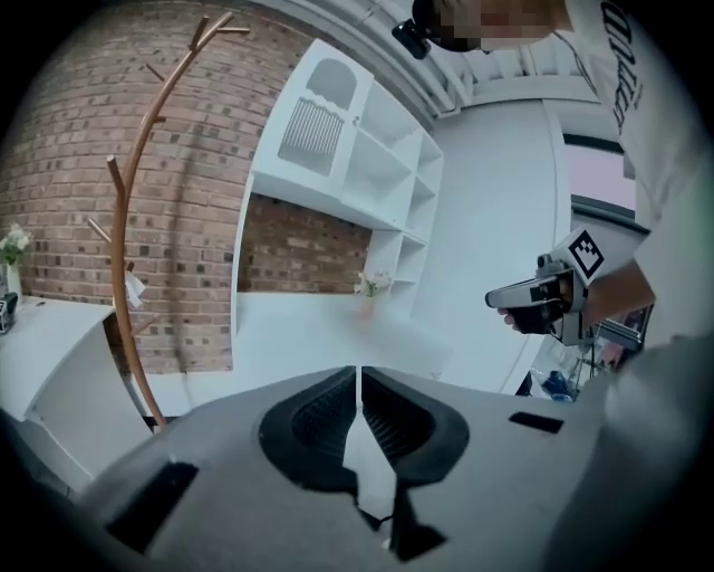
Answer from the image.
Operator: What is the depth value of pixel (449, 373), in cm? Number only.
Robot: 116.4
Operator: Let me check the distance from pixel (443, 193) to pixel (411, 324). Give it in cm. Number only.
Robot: 114.0
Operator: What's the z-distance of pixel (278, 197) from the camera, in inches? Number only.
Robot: 24.5
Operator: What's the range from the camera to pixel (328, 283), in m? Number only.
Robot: 1.008
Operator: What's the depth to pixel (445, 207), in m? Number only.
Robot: 1.247
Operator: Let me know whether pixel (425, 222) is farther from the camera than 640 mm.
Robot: yes
